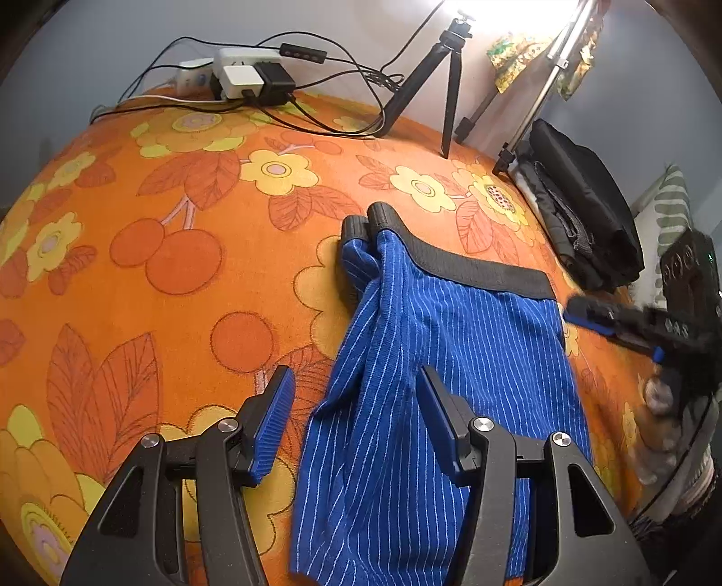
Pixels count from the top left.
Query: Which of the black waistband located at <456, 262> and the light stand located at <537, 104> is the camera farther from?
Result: The light stand
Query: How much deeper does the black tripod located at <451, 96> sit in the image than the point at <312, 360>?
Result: 138 millimetres
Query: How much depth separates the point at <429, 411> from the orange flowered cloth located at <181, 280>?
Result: 40 millimetres
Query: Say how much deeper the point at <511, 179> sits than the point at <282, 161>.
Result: 197 millimetres
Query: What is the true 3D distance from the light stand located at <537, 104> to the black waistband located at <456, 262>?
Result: 351 millimetres
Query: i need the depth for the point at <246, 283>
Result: 146 millimetres
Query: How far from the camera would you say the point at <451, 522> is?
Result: 87 millimetres
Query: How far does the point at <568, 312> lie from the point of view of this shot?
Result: 170 millimetres
